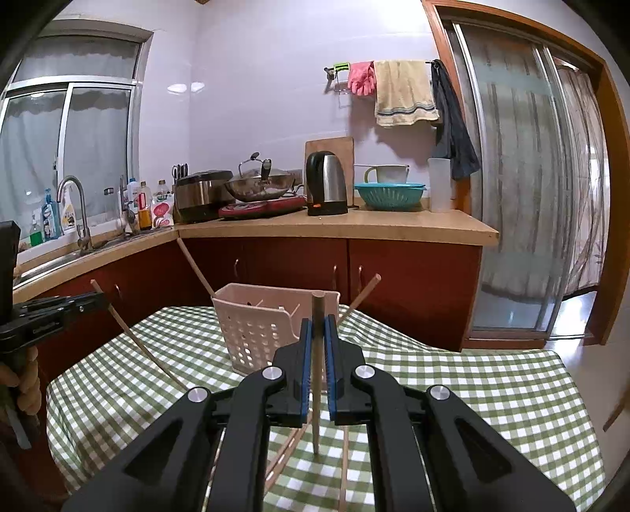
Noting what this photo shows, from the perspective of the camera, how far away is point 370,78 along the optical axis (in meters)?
0.84

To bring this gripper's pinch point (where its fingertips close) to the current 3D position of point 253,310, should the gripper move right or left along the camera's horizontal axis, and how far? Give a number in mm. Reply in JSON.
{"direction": "left", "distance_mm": 84}

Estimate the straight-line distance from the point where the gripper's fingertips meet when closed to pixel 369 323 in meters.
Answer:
0.49

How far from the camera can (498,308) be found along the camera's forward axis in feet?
4.13

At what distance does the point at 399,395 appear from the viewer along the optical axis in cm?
6.6

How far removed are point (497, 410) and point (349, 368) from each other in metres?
0.34

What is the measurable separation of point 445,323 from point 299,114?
1.20 meters

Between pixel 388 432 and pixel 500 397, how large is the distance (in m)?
0.37

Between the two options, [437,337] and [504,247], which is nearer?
[437,337]

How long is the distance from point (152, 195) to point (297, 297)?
4.016 ft

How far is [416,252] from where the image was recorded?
1.951 feet

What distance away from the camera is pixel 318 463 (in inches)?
8.40

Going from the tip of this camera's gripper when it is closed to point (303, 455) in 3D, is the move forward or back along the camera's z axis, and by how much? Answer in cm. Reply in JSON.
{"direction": "forward", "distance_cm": 9.7}

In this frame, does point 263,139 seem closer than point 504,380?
No

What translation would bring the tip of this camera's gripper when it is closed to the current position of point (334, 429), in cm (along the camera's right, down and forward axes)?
(2.2, 17.7, 13.4)

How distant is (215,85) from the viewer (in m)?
1.22

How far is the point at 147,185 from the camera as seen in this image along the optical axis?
42.17 inches

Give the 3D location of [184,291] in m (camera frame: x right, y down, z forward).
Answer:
(-0.594, 0.114, 0.963)

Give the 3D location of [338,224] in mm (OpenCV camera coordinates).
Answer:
(56, -111, 638)

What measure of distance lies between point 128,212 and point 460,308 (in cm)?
154.0

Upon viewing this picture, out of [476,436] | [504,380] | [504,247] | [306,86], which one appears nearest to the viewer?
[476,436]

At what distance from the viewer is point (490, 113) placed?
93.2cm

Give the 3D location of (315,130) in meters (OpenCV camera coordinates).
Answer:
(-0.008, -0.703, 1.123)

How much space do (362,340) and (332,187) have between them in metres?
0.52

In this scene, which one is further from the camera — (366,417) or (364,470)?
(364,470)

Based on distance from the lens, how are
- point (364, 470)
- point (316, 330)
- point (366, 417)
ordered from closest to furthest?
point (366, 417) < point (316, 330) < point (364, 470)

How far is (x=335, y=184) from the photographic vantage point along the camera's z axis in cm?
80.4
